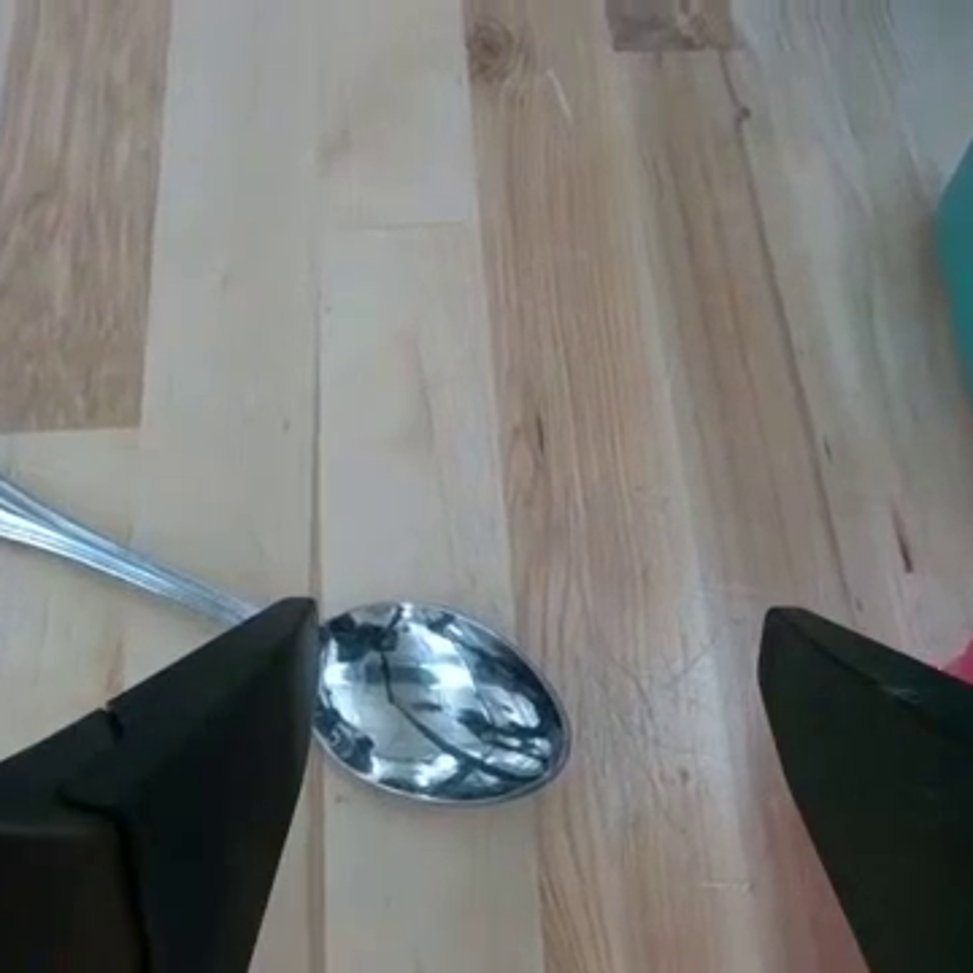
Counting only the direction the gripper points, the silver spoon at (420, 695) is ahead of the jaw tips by 2.2 in.
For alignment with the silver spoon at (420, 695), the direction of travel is left.
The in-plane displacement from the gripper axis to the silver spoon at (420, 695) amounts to 0.8 in left and 1.8 in down.
